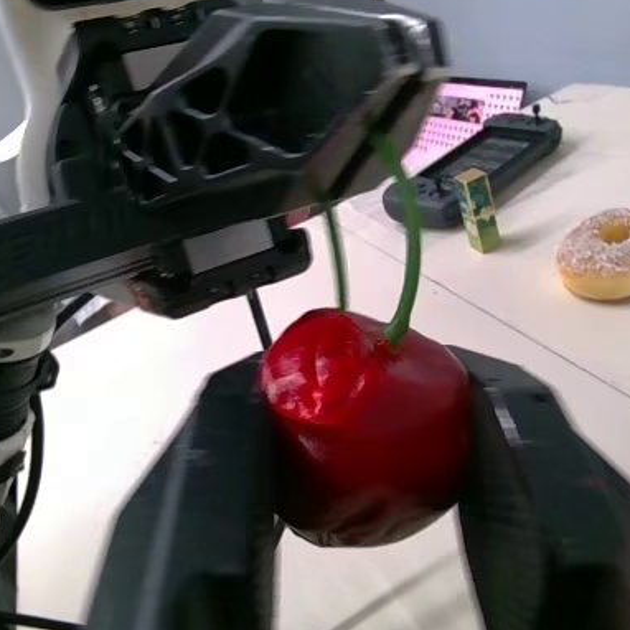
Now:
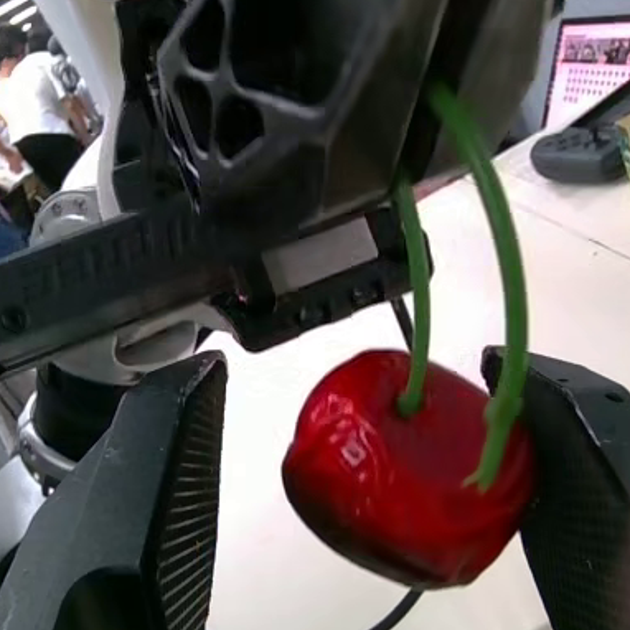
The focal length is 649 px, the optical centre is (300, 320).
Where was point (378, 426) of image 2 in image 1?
moved
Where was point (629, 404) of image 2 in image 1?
on the gripper
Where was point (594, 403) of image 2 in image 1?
on the gripper
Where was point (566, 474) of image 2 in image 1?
on the gripper
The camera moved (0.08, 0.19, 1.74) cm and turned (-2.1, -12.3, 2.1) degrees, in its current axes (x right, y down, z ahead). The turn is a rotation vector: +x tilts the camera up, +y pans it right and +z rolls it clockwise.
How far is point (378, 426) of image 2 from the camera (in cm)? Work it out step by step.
Match in image 1: it moved, so can't triangulate
Estimated depth: about 7.4 cm
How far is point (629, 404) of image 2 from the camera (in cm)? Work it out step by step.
Match in image 1: it moves with the camera, so can't triangulate
Estimated depth: about 7.3 cm
